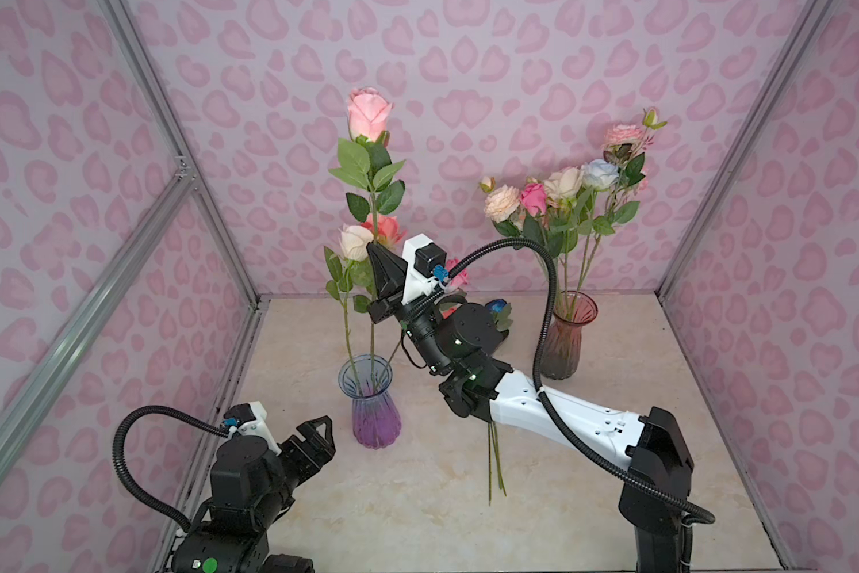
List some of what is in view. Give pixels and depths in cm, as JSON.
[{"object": "white blue rose stem", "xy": [595, 210], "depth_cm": 84.9}, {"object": "cream white rose stem", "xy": [568, 181], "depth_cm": 79.0}, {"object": "aluminium diagonal frame bar", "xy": [178, 181], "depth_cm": 91.4}]
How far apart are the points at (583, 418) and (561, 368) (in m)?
0.520
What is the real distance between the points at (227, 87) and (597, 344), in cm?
100.9
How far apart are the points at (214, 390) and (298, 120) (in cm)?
67.9
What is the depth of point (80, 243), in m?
0.691
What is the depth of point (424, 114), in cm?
89.8
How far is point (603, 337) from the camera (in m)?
1.137
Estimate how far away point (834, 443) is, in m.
0.753
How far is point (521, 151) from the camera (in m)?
0.952
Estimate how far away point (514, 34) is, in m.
0.795
